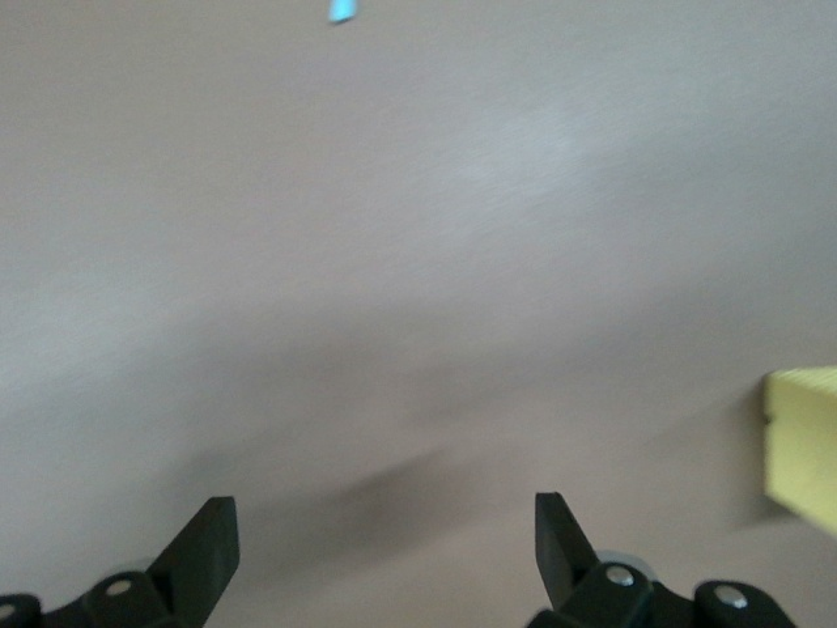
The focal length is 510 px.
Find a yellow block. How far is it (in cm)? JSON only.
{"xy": [801, 395], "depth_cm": 22.8}
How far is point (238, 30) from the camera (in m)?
0.217
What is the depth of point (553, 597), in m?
0.128
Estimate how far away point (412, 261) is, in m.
0.231
